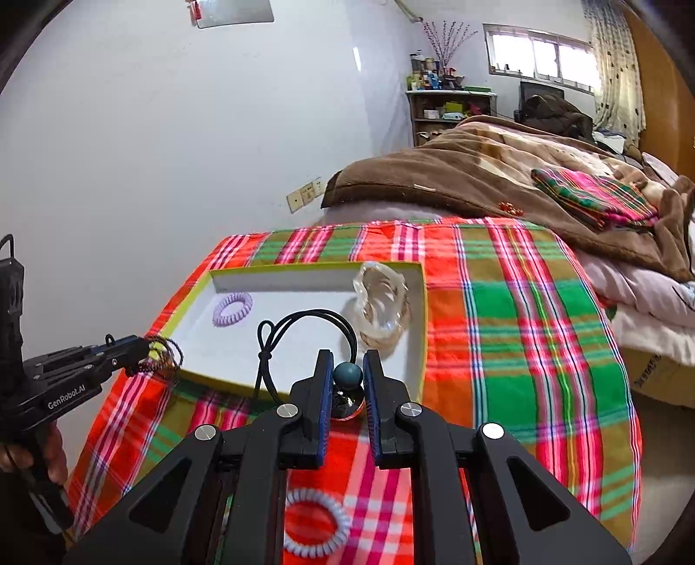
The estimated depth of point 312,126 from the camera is 1143 millimetres.
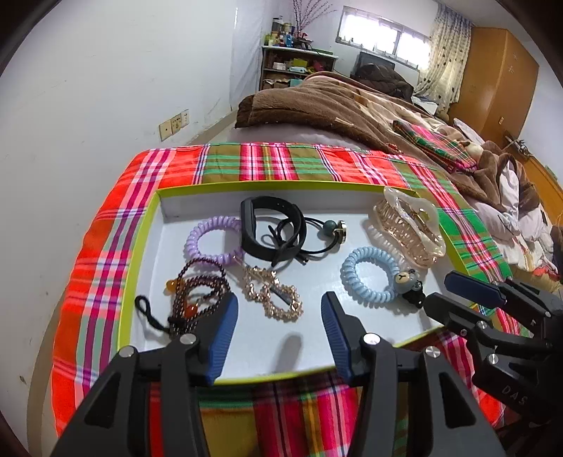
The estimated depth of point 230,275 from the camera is 159 millimetres.
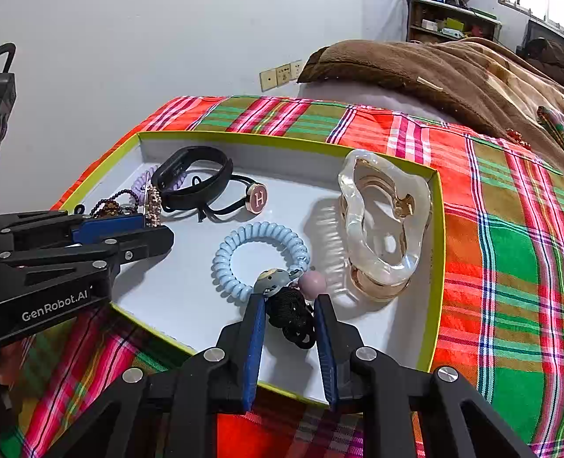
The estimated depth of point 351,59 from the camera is 359 millimetres.
